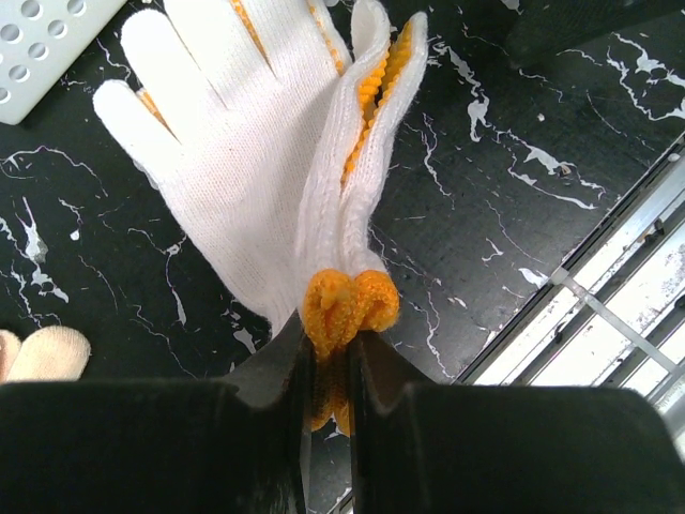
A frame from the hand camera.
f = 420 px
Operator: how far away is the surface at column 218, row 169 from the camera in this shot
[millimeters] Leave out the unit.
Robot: 200
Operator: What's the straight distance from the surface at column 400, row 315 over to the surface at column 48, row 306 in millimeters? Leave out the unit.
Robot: 189
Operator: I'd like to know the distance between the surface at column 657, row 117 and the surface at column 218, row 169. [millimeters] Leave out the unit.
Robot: 209
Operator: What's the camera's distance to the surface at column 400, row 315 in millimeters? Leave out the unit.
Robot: 204
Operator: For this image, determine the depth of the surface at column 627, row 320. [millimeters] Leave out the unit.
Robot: 193
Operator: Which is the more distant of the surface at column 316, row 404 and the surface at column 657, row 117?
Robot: surface at column 657, row 117
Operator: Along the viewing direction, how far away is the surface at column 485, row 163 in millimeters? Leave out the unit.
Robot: 203
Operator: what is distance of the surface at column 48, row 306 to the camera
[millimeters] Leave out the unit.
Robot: 227
